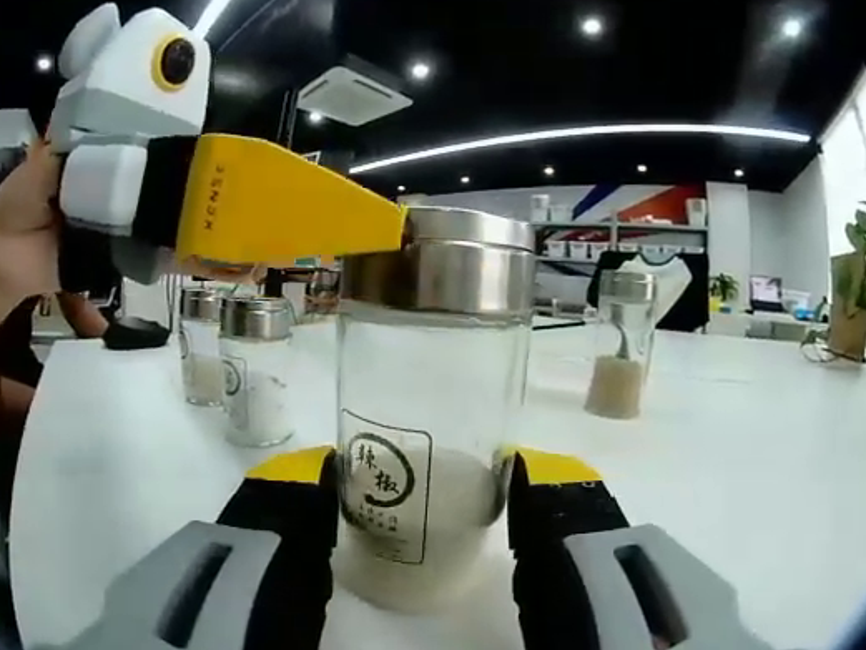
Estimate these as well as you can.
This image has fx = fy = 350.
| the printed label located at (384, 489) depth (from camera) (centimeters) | 8.3 |
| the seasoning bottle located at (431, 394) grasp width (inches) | 2.1 |
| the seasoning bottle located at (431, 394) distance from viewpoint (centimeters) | 8.0 |
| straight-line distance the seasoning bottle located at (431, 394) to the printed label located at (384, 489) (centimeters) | 3.1 |
